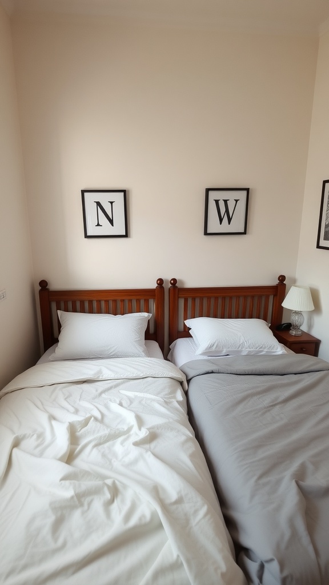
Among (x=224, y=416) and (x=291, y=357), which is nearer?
(x=224, y=416)

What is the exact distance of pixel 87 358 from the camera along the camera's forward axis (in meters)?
2.20

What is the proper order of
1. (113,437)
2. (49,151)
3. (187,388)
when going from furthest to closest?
(49,151) → (187,388) → (113,437)

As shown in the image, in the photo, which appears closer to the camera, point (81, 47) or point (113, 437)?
point (113, 437)

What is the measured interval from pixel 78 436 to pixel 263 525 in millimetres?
776

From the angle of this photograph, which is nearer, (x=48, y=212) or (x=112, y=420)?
(x=112, y=420)

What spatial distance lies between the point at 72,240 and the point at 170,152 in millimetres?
982

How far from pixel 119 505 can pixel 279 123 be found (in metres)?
2.62

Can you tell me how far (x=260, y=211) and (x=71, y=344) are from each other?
1.75m

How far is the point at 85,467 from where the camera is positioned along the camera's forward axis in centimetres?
120

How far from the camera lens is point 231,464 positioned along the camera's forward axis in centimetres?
127

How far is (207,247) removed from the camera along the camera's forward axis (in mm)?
2580

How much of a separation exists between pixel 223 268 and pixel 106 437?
1670 millimetres

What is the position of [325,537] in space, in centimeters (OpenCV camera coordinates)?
(48, 73, 97)

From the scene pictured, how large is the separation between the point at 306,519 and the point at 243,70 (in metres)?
2.67

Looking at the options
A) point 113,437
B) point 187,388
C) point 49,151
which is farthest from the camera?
point 49,151

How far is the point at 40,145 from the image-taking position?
2.28m

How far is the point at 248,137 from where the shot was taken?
245cm

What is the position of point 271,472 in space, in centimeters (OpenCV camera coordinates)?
(39, 66, 120)

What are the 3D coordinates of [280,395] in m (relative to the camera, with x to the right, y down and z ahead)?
(0.62, 0.54, 1.72)

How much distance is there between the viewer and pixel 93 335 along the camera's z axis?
7.22 ft

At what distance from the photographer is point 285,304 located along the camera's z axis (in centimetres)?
249

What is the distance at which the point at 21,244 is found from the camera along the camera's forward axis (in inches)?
89.1
